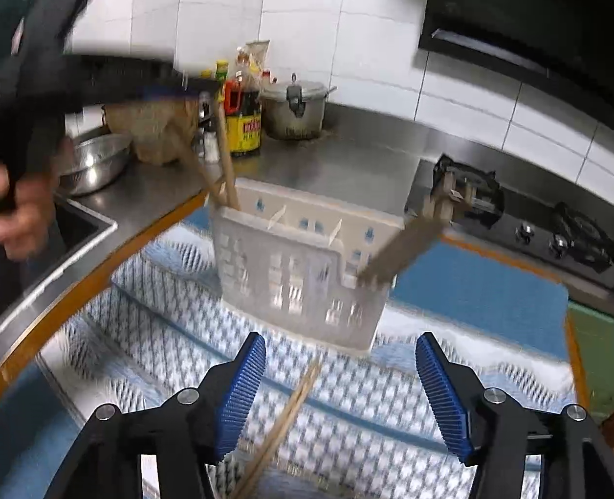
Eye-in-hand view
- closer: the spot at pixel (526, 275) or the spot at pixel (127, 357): the spot at pixel (127, 357)
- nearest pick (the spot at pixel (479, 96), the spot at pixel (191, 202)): the spot at pixel (191, 202)
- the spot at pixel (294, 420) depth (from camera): 10.0 in
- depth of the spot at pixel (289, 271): 10.9 in
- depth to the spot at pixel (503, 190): 33.1 in
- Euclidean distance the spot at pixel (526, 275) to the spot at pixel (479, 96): 27.6 in
